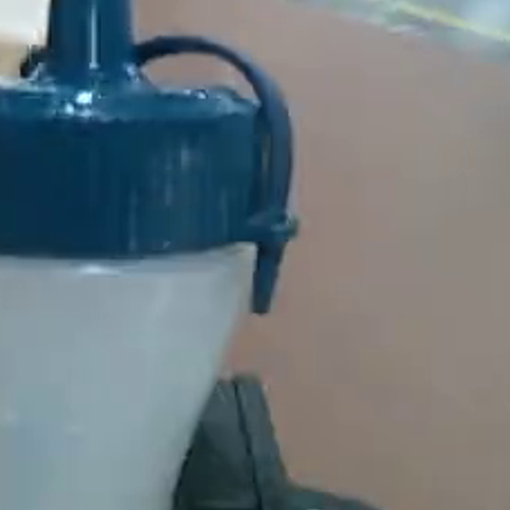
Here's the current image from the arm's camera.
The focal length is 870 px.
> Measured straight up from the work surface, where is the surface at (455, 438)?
0 millimetres
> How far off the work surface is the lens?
330 millimetres
